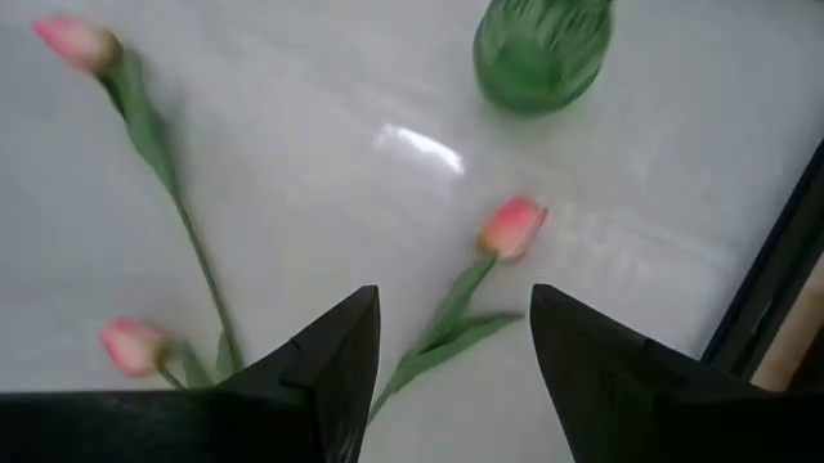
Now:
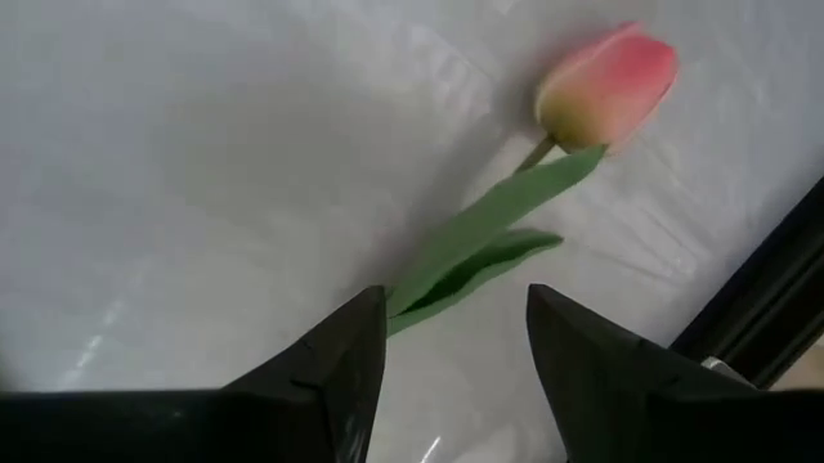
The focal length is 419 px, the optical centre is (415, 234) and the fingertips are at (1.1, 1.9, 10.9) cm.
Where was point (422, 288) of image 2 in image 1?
[429, 344]
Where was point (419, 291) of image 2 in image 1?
[427, 346]
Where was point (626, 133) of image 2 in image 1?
[513, 245]
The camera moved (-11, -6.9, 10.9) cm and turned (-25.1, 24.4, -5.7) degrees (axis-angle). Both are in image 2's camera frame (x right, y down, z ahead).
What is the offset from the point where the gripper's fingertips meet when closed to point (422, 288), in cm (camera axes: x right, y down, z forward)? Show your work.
Same point in image 1: (429, 344)
Lens distortion: small
Without the rotation = (429, 344) rotated by (25.1, -24.4, 5.7) degrees = (238, 147)
Shift in x = 238 − 422 = -184 px
Pixels from centre = 238 − 415 = -177 px
Depth = (focal length × move right − pixels from centre × move ahead) / shift = (419 × (-11) − (-177) × 10.9) / (-184) = (-4609 − (-1929.3)) / (-184) = -2679.7 / (-184) = 14.6 cm
Right of the camera = (x − centre x) × depth / focal length = (422 − 415) × 14.6 / 419 = 0.2 cm
Down from the camera = (y − centre y) × depth / focal length = (288 − 234) × 14.6 / 419 = 1.9 cm
From the fingertips = (right, down, depth) − fingertips = (0.2, 1.9, 14.6) − (1.1, 1.9, 10.9) = (-0.9, 0.0, 3.7) cm
Would closing now pinch that exact spot? no
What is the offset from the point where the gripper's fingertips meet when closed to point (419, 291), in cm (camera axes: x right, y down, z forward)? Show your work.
Same point in image 1: (427, 346)
Lens distortion: small
Without the rotation = (427, 346) rotated by (25.1, -24.4, 5.7) degrees = (235, 149)
Shift in x = 235 − 419 = -184 px
Pixels from centre = 235 − 415 = -180 px
Depth = (focal length × move right − pixels from centre × move ahead) / shift = (419 × (-11) − (-180) × 10.9) / (-184) = (-4609 − (-1962)) / (-184) = -2647 / (-184) = 14.4 cm
Right of the camera = (x − centre x) × depth / focal length = (419 − 415) × 14.4 / 419 = 0.1 cm
Down from the camera = (y − centre y) × depth / focal length = (291 − 234) × 14.4 / 419 = 2.0 cm
From the fingertips = (right, down, depth) − fingertips = (0.1, 2.0, 14.4) − (1.1, 1.9, 10.9) = (-1.0, 0.1, 3.5) cm
Would closing now pinch that exact spot? no
